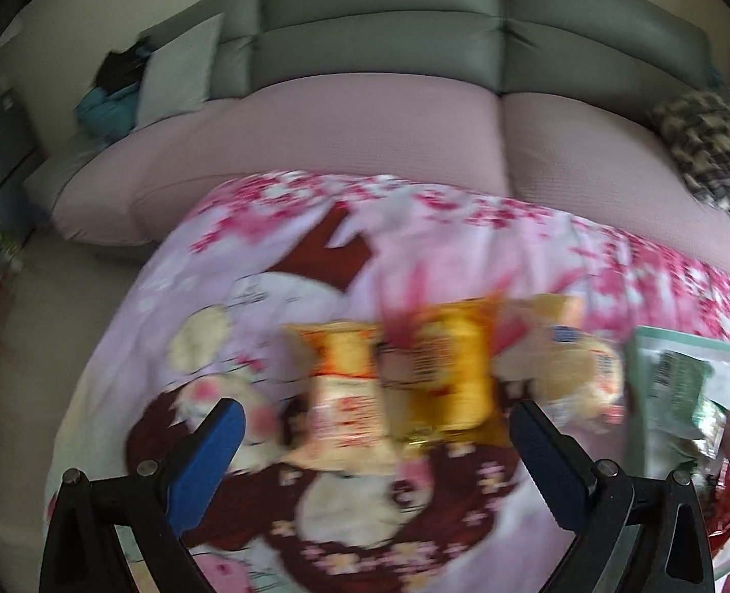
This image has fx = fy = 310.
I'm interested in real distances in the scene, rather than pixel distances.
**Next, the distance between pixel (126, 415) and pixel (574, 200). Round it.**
About 55 cm

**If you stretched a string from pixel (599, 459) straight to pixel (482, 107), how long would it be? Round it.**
About 66 cm

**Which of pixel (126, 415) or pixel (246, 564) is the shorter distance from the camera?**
Pixel (246, 564)

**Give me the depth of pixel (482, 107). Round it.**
About 55 cm

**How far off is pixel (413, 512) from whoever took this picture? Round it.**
About 16 cm

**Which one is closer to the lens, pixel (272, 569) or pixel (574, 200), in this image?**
Pixel (272, 569)

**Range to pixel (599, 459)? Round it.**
About 15 cm

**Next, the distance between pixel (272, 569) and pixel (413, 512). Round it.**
About 10 cm

